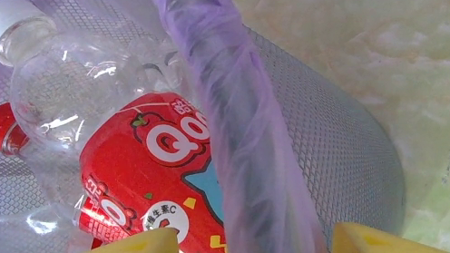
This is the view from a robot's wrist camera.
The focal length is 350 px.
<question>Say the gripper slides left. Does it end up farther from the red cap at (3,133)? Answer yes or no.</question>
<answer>No.</answer>
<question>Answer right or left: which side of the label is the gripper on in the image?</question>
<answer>Right.</answer>
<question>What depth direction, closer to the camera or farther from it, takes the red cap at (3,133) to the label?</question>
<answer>Closer.</answer>
